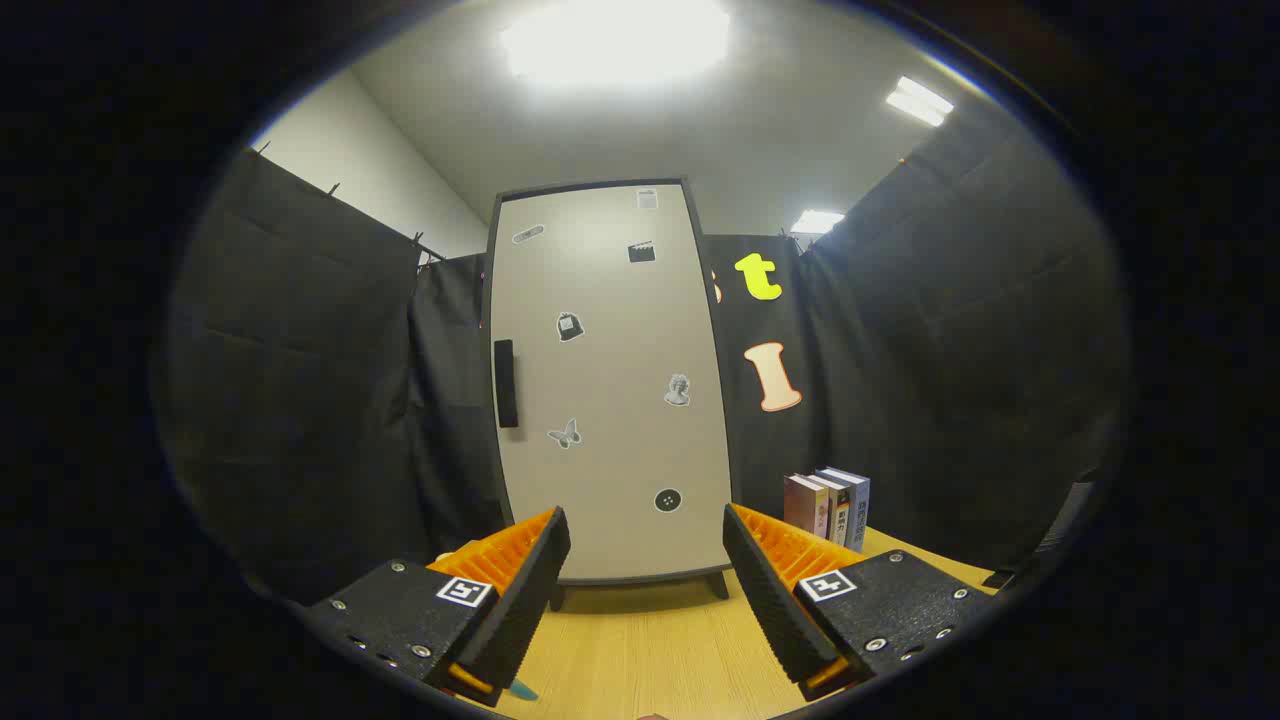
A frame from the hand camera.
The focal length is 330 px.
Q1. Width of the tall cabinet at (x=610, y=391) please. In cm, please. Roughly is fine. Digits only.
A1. 32

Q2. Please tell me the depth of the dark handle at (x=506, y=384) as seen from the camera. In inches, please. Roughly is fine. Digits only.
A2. 17

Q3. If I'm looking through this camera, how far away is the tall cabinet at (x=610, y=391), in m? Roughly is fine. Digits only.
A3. 0.44

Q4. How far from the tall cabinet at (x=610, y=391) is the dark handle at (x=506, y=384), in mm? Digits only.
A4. 147

